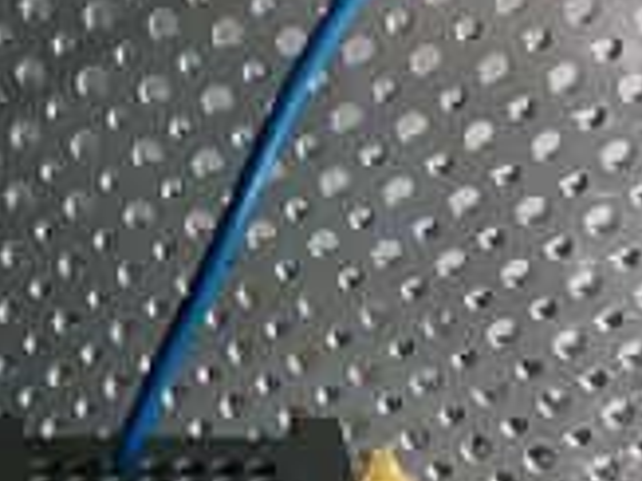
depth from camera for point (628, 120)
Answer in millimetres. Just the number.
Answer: 372
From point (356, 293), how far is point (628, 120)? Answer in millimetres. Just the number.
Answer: 94
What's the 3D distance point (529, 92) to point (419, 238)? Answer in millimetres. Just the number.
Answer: 54
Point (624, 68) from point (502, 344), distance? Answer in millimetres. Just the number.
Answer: 90
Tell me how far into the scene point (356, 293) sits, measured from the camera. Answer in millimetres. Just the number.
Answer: 385
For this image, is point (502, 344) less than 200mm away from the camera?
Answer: Nope
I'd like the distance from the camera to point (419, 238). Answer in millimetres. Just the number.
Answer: 381
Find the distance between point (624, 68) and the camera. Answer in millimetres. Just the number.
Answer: 368
